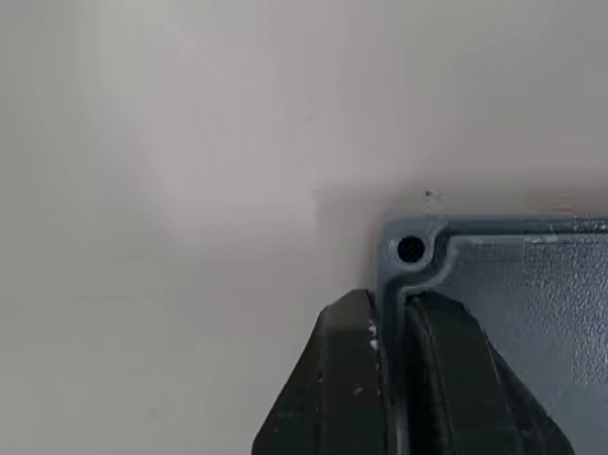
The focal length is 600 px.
1. Range to the spot at pixel [223, 178]?
a) 10.1cm
b) 6.7cm
a
2. Give me the depth of the spot at pixel [443, 129].
a) 3.1cm
b) 9.7cm
c) 5.5cm
b
3. How far do you reckon the spot at pixel [203, 345] is from the spot at pixel [108, 264]?
a) 1.0cm
b) 2.1cm
b
4. Depth to the spot at pixel [419, 131], please.
a) 9.7cm
b) 21.2cm
c) 4.4cm
a
5. What is the distance between the spot at pixel [590, 288] and the spot at pixel [488, 26], measured point to point?
a) 9.0cm
b) 4.6cm
c) 2.3cm
d) 17.8cm
b
6. Estimate how far from the lens the spot at pixel [590, 288] is.
a) 5.1cm
b) 17.8cm
c) 33.4cm
d) 9.5cm
d
7. In the actual world, the spot at pixel [419, 131] is how far from the spot at pixel [223, 178]?
a) 3.3cm
b) 2.3cm
a
8. How far is the spot at pixel [203, 345] from me, looking through this camera?
a) 6.7cm
b) 10.4cm
b
